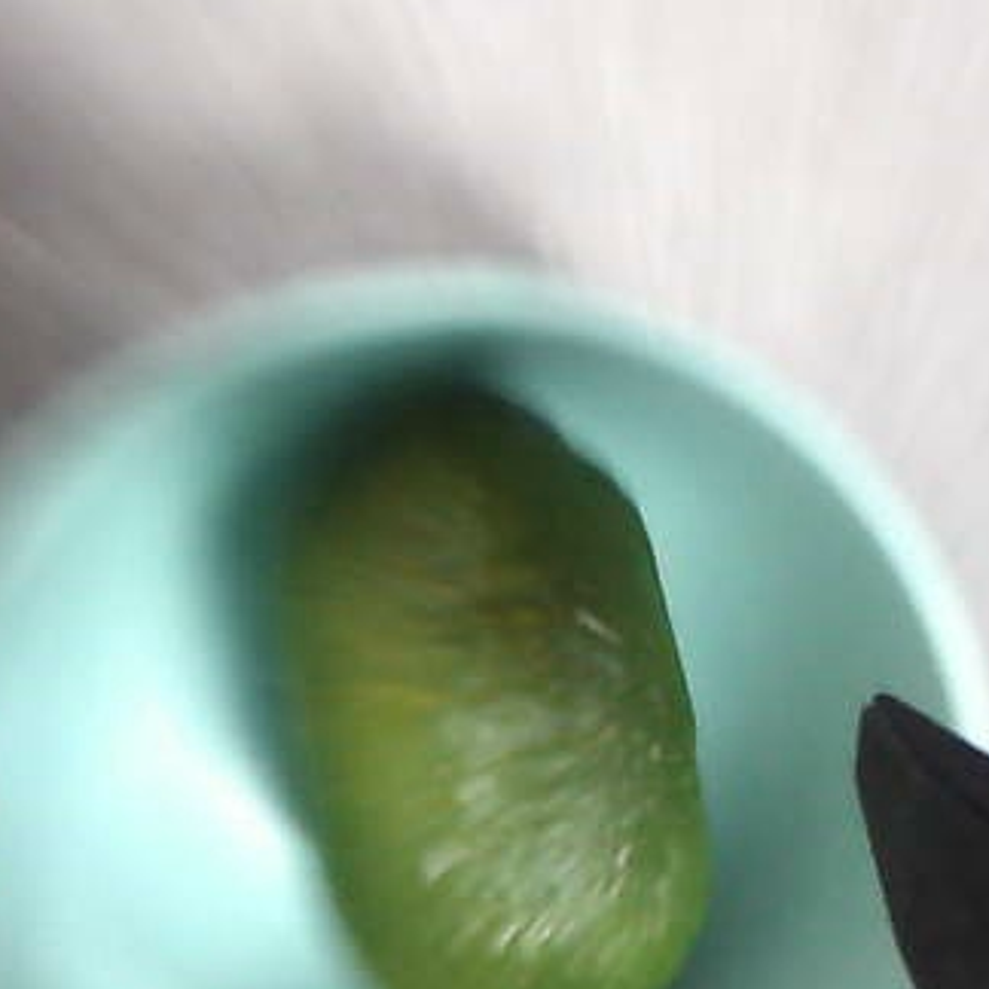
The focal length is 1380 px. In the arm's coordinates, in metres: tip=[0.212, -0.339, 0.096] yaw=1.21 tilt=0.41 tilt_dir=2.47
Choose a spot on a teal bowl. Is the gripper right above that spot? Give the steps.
Teal bowl: pixel (132, 902)
Spot straight below the gripper: (398, 683)
Offset right in the image ≈ -0.032 m
Offset up in the image ≈ -0.036 m
Image right, in the arm's axes = (cos(yaw), sin(yaw)) = (cos(1.21), sin(1.21)) = (0.353, 0.936)
Image up, in the arm's axes = (-sin(yaw), cos(yaw)) = (-0.936, 0.353)
Move = offset right · image right + offset up · image up = -0.032 · (0.353, 0.936) + (-0.036) · (-0.936, 0.353) = (0.022, -0.043) m
New position = tip + move = (0.212, -0.339) + (0.022, -0.043) = (0.234, -0.382) m
Length of the move = √(0.022² + (-0.043)²) = 0.048 m
Lined up (within 0.02 m)? 0.048 ≥ 0.02, so no
